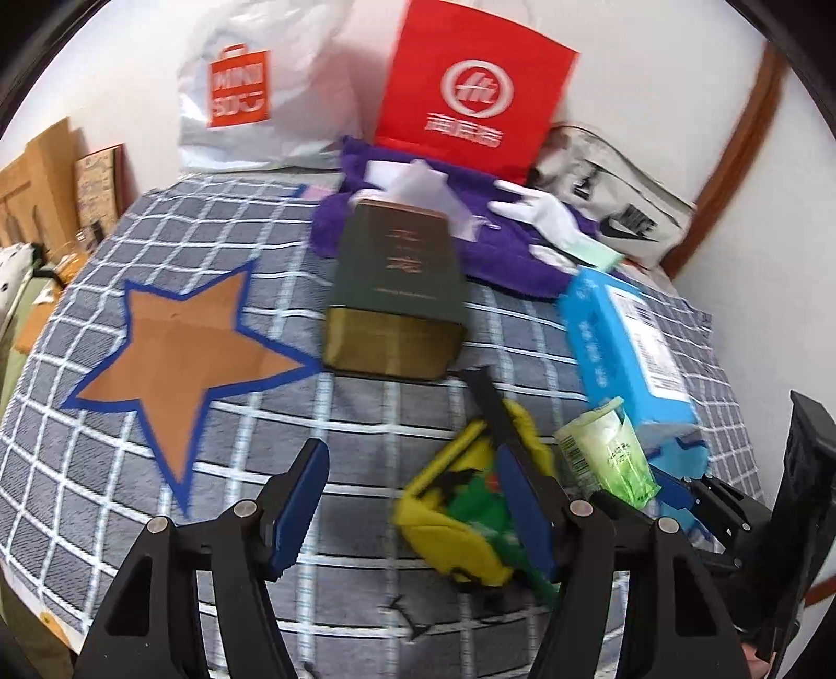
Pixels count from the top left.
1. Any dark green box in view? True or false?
true
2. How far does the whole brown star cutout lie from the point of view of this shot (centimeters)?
17.1 cm
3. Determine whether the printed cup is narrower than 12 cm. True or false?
The camera can't see the printed cup from here.
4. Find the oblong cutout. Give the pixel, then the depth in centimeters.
No oblong cutout in view, so I can't say.
